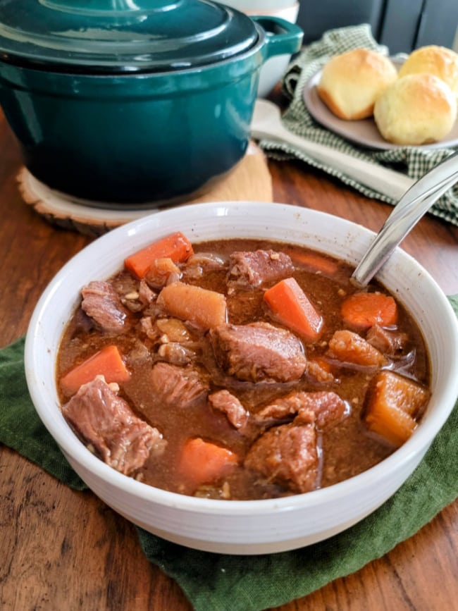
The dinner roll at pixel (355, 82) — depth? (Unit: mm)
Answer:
About 729 mm
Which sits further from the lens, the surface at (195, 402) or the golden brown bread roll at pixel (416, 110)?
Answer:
The golden brown bread roll at pixel (416, 110)
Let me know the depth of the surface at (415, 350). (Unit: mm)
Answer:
About 487 mm
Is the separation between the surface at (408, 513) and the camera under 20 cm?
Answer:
No
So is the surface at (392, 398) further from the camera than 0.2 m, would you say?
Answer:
Yes
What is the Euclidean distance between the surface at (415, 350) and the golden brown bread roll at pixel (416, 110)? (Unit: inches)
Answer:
About 10.6 in
